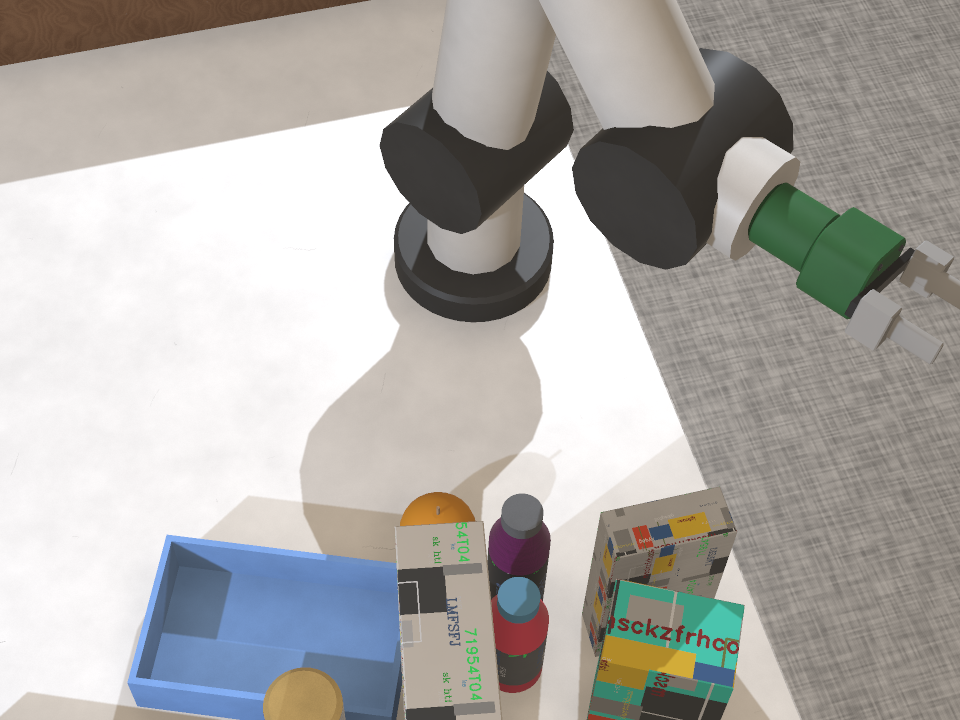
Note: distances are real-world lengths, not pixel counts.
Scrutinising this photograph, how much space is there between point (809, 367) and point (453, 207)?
3.130ft

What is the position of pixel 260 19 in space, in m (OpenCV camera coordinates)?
(-0.220, -0.342, 1.572)

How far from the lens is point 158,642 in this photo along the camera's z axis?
1.195 metres

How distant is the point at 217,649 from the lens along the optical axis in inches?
47.09

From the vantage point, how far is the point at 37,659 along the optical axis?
3.909 ft

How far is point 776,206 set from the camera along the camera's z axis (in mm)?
1058

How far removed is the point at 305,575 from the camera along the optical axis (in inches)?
48.00

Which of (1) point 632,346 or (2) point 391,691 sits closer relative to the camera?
(2) point 391,691

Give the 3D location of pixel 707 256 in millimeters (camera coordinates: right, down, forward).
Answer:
(316, -144, 2177)

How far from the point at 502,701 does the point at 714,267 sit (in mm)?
1102

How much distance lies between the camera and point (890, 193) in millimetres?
2248

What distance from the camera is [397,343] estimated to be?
135.9cm

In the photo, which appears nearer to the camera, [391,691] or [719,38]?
[391,691]

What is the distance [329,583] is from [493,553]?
15.6cm

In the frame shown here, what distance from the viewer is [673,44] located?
3.401 ft

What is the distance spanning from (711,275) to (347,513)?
1.018 metres

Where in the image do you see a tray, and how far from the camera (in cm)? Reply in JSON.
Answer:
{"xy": [266, 629], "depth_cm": 120.6}

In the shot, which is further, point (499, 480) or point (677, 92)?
point (499, 480)
